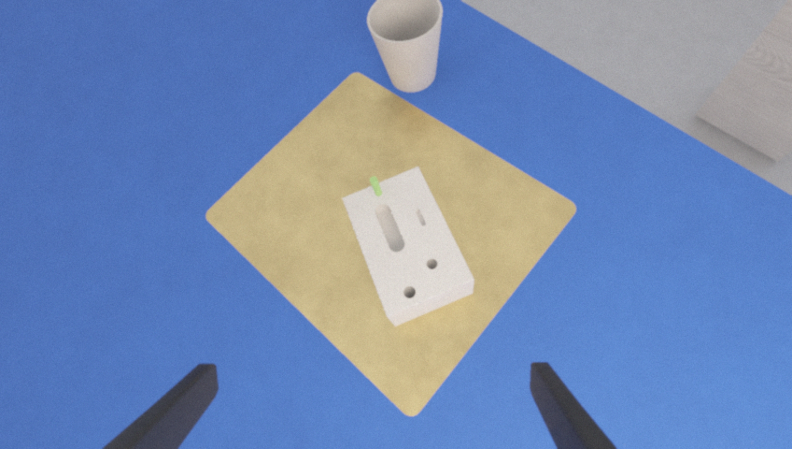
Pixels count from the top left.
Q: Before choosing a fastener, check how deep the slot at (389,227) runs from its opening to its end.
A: 1.6cm
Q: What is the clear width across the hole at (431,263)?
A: 1.1cm
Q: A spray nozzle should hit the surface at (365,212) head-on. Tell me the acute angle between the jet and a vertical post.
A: 0°
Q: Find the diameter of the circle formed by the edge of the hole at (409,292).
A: 1.2cm
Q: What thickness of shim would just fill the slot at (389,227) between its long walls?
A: 1.6cm
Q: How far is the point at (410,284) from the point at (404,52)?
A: 27.4cm
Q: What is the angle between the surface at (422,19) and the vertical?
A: 8°
